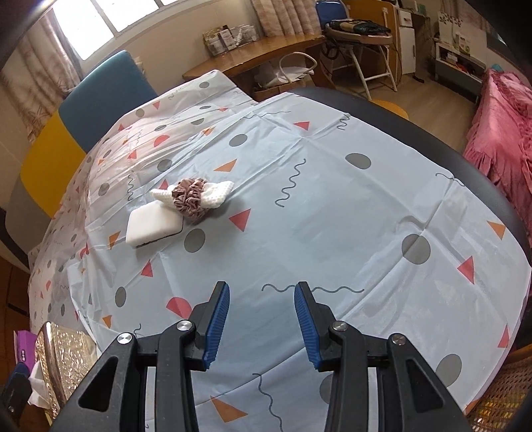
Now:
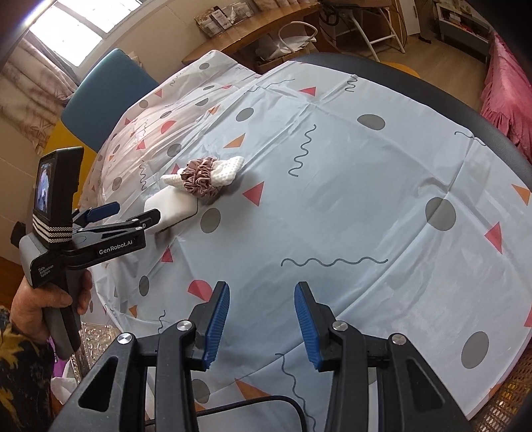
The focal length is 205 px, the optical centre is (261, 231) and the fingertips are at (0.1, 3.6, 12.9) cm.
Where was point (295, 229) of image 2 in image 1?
[277, 256]
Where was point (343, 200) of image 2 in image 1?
[326, 232]
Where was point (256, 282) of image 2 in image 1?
[237, 304]
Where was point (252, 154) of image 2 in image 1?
[242, 181]
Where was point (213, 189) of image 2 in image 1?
[200, 210]
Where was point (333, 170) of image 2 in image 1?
[318, 204]
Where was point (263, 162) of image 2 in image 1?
[252, 189]
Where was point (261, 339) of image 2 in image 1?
[240, 358]
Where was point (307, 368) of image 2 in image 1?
[284, 388]
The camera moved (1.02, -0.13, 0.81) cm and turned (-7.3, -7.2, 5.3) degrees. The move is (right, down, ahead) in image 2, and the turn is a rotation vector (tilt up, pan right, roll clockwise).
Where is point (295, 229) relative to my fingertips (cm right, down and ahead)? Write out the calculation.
In image 1: (277, 256)
Lens distortion: small
Without the rotation = (277, 256) rotated by (7.3, 7.2, -5.3) degrees = (304, 227)
Disparity in x = 304 - 295 = 9 px, too small to triangulate
Depth ≈ 18.2 cm
Right of the camera = (x - centre x) * depth / focal length = (295 - 261) * 18.2 / 205 = 3.0 cm
Down from the camera = (y - centre y) * depth / focal length = (229 - 231) * 18.2 / 205 = -0.2 cm
From the fingertips = (right, down, depth) - fingertips = (3.0, -0.2, 18.2) - (0.1, 3.6, 12.9) = (2.9, -3.8, 5.3) cm
Would the fingertips close on that exact spot? no
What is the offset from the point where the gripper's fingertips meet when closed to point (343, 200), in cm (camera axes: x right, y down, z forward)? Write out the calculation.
In image 1: (326, 232)
Lens distortion: too large to triangulate
Depth ≈ 16.8 cm
Right of the camera ≈ 7.2 cm
Down from the camera ≈ -2.8 cm
From the fingertips = (right, down, depth) - fingertips = (7.2, -2.8, 16.8) - (0.1, 3.6, 12.9) = (7.1, -6.4, 3.9) cm
Would the fingertips close on that exact spot? no
